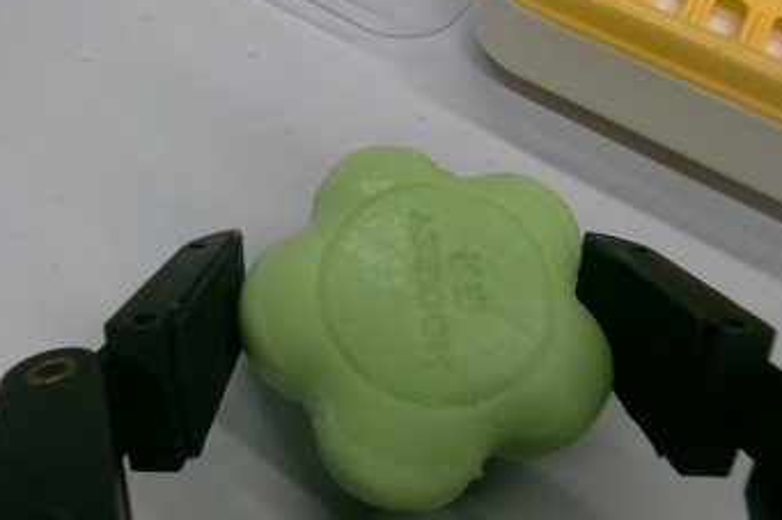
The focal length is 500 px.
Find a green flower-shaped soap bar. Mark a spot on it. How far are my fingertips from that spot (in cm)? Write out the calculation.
Where the fingertips would meet: pixel (405, 273), depth: about 11.2 cm
Green flower-shaped soap bar: pixel (432, 337), depth: about 7.0 cm
Forward = object depth - fingertip depth = 7.0 - 11.2 = -4.2 cm
Right of the fingertips: about 0.1 cm
Down from the fingertips: about 0.7 cm
Straight-line distance = sqrt(forward^2 + right^2 + down^2) = sqrt((-4.2)^2 + 0.1^2 + 0.7^2) = 4.3 cm
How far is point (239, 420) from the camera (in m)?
0.104
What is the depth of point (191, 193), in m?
0.126
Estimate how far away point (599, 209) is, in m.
0.129
